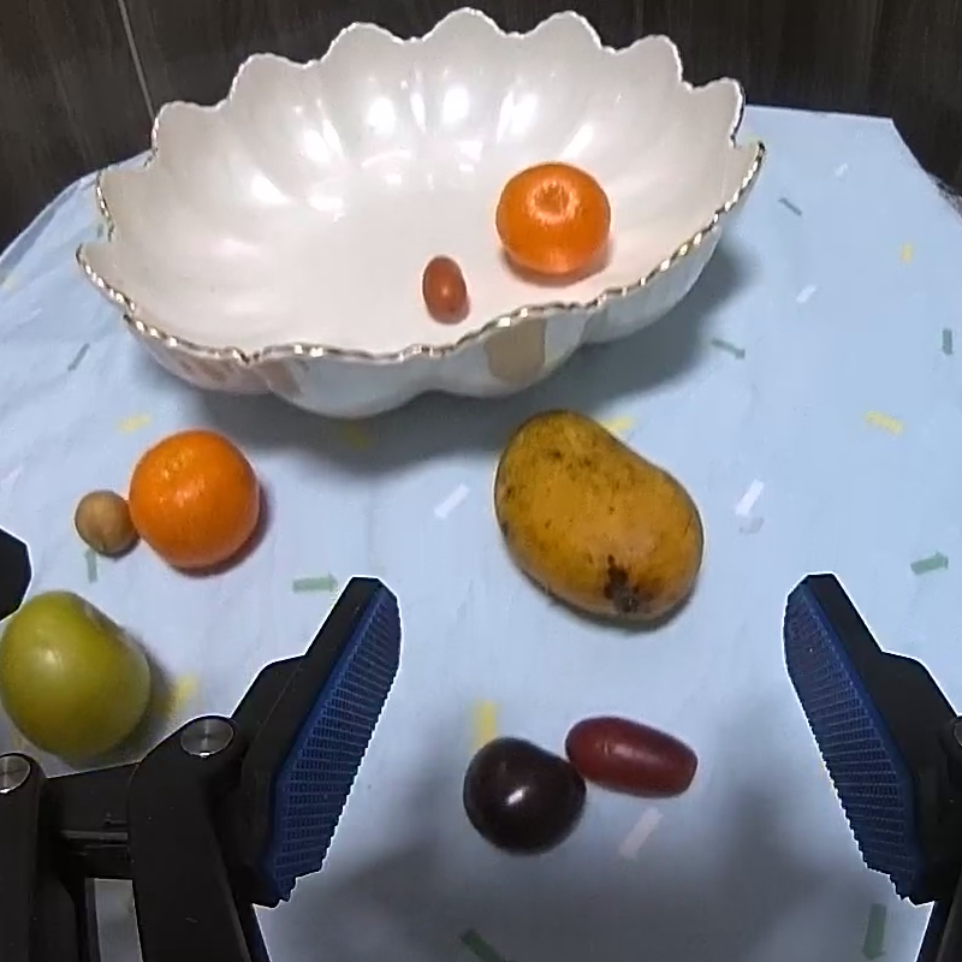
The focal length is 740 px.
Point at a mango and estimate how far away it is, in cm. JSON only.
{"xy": [599, 514], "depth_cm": 19.1}
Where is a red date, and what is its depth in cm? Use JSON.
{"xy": [631, 754], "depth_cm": 16.3}
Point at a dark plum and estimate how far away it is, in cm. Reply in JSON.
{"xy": [521, 794], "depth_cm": 15.1}
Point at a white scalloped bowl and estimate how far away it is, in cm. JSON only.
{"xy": [195, 348], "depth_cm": 20.0}
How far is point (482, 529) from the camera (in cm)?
22.7
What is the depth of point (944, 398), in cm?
25.7
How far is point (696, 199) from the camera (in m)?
0.295
